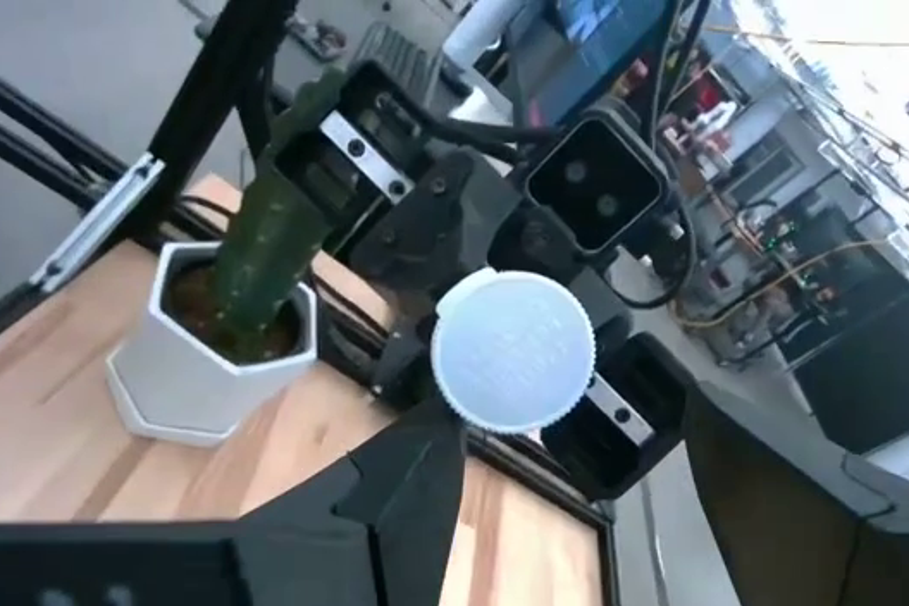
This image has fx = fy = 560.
The plant pot at (x=214, y=345) lies ahead of the gripper tips, along the gripper axis, by 29.2 centimetres.
To bring the tool in line with the plant pot at (x=214, y=345), nudge it left.
